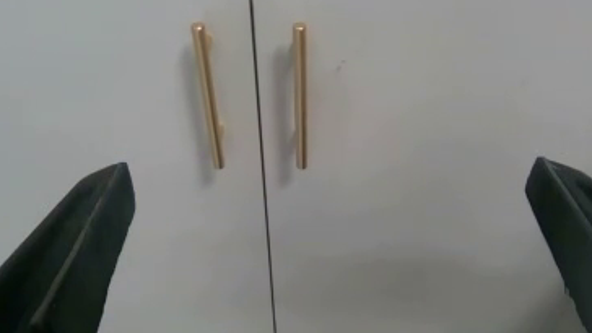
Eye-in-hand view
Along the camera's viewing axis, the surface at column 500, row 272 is 69.4 centimeters out.
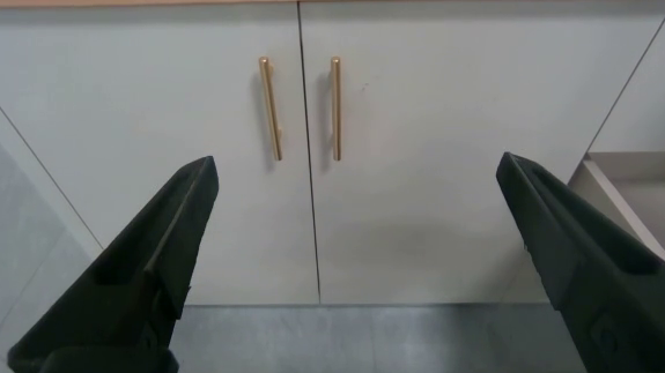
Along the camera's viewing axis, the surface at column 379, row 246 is 72.2 centimeters out.
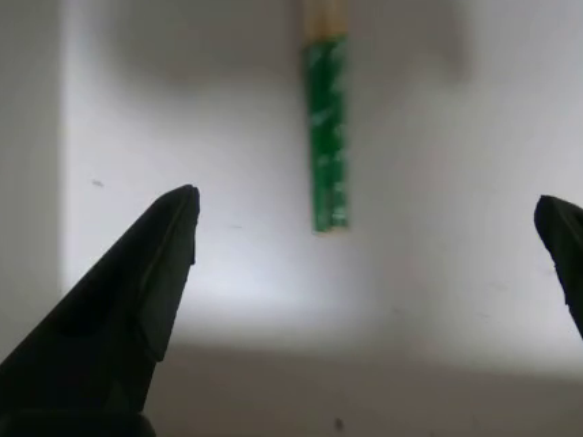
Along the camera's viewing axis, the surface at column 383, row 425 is 23.8 centimeters out.
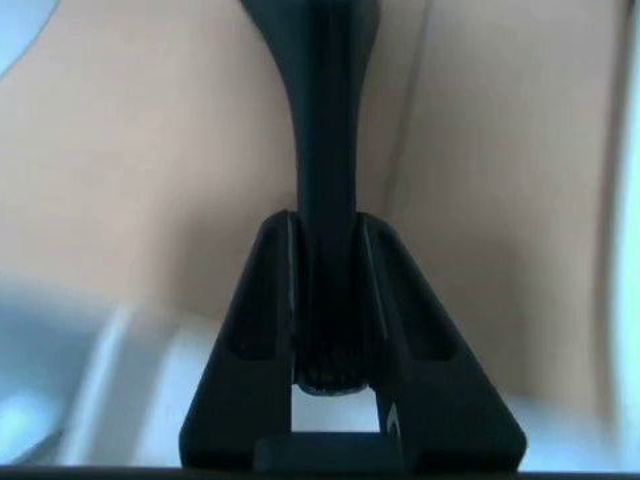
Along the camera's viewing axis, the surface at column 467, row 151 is 16.8 centimeters out.
